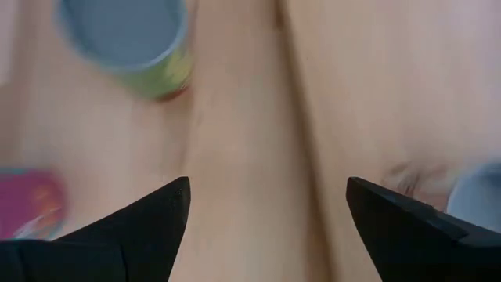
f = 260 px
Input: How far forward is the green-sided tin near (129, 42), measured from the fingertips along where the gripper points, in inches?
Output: 2.0 inches in the pointing direction.
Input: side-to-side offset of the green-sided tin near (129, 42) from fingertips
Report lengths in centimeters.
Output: From here, 7.5 centimeters to the left.
